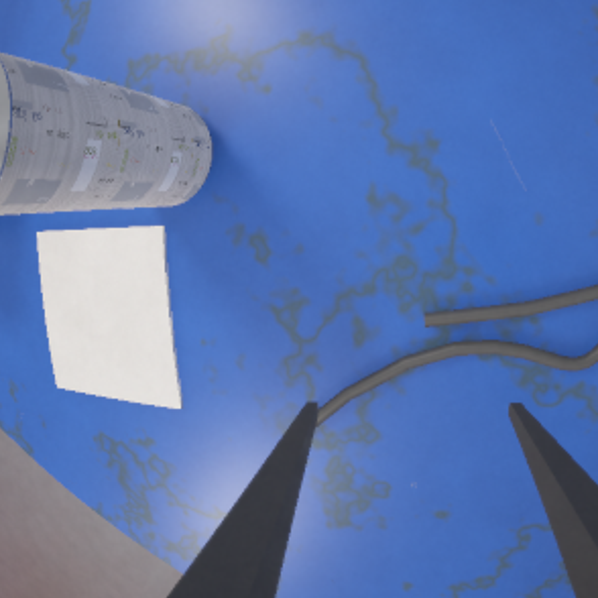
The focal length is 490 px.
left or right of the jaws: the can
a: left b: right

a

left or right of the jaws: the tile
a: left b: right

a

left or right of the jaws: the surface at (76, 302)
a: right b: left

b

